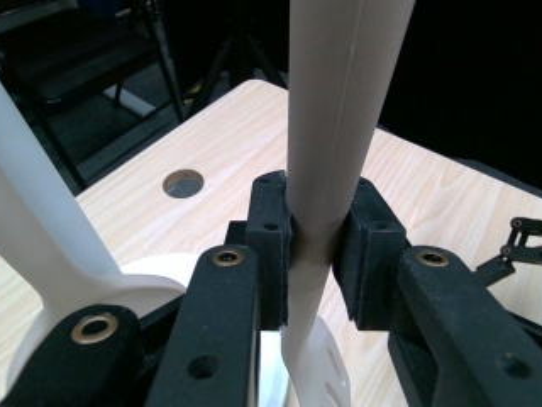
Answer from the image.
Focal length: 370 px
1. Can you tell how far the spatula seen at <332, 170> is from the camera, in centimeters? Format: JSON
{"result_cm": 7.6}
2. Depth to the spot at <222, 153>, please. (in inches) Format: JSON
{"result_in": 19.6}
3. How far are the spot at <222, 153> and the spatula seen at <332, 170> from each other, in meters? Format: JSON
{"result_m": 0.433}
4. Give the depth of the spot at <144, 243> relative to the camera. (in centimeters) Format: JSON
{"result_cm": 40.2}
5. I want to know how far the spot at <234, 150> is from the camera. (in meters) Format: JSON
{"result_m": 0.503}
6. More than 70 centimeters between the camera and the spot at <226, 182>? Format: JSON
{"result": false}
